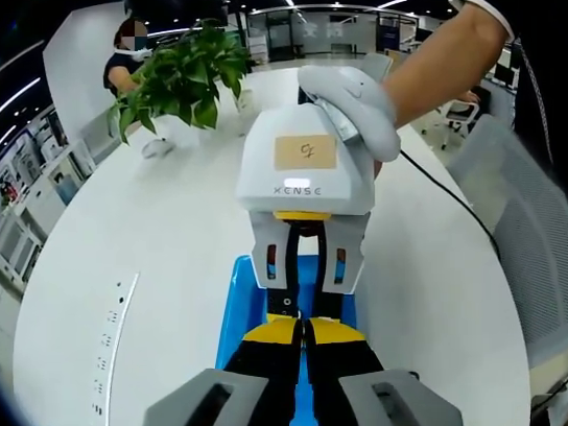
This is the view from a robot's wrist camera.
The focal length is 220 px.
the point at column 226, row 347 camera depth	16.9 cm
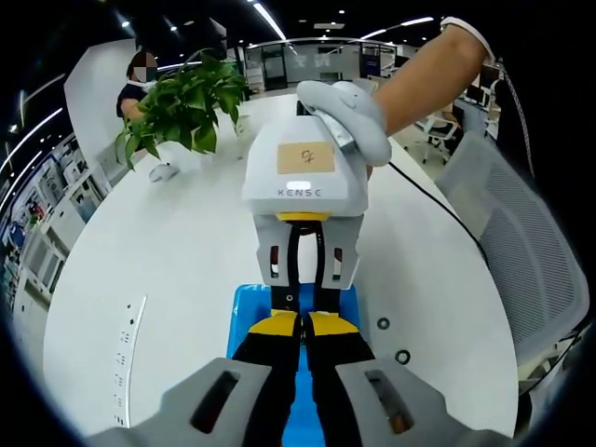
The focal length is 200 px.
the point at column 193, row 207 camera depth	38.9 cm
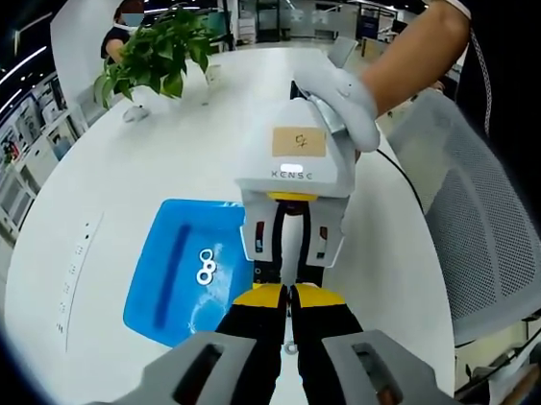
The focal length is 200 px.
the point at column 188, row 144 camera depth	41.4 cm
